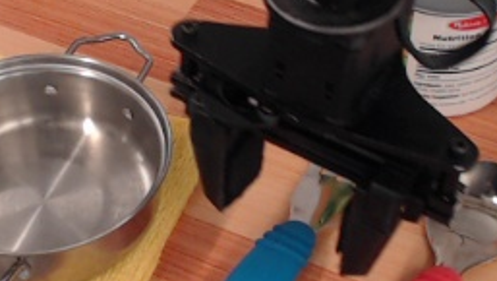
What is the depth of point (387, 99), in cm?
35.7
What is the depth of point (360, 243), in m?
0.375
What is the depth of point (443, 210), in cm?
35.6
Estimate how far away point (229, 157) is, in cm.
39.1
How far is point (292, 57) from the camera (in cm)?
34.0
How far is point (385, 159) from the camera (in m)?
0.357
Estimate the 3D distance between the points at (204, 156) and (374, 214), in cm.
6.2
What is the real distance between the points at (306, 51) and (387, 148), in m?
0.039
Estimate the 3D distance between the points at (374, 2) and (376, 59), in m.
0.033
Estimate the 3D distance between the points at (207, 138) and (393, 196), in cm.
6.5
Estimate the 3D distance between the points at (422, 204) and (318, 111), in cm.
4.5
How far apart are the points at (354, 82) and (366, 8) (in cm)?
2.8
